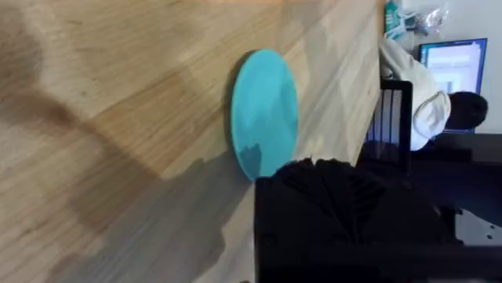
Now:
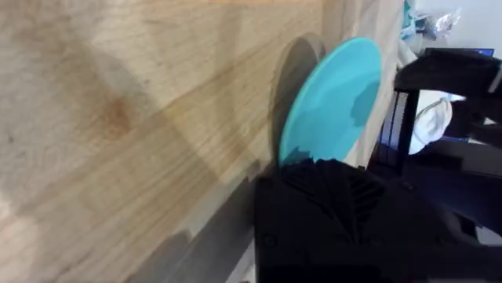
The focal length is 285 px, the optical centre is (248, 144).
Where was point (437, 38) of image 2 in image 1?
[429, 33]
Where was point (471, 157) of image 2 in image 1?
[479, 148]
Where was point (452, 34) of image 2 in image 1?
[443, 28]
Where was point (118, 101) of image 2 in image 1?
[59, 108]
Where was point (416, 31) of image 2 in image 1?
[407, 30]
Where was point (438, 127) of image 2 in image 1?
[438, 121]
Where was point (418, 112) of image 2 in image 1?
[415, 108]
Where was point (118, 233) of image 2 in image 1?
[70, 208]
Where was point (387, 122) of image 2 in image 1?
[385, 120]
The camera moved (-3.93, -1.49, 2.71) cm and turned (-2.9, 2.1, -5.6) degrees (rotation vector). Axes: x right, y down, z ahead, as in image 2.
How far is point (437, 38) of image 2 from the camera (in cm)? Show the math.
Same point in image 1: (429, 33)
Lens distortion: small
With the camera's turn undone = (429, 33) rotated by (2.9, -2.1, 5.6) degrees = (429, 37)
Disparity in x = 429 − 437 = -8 px, too small to triangulate
Depth by eye ≈ 190.9 cm
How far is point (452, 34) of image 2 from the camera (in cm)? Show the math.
Same point in image 1: (443, 28)
Lens distortion: small
With the camera's turn undone = (443, 28) rotated by (2.9, -2.1, 5.6) degrees = (443, 33)
Disparity in x = 443 − 452 = -9 px, too small to triangulate
Depth by eye ≈ 189.2 cm
